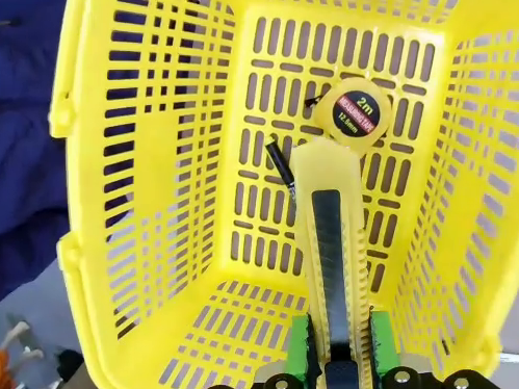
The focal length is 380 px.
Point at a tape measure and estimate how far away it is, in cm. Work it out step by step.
Pixel: (353, 111)
Endpoints: (331, 89), (380, 136)
Size in the image = √((380 − 331)² + (136 − 89)²) = 68 px
Real size ≈ 5.6 cm
Distance = focal length × real size ÷ size in the image = 380 × 5.6 ÷ 68 = 31.3 cm
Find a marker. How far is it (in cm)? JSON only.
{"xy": [279, 160], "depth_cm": 34.3}
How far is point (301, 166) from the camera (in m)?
0.114
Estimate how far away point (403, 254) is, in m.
0.359
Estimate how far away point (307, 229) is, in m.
0.120
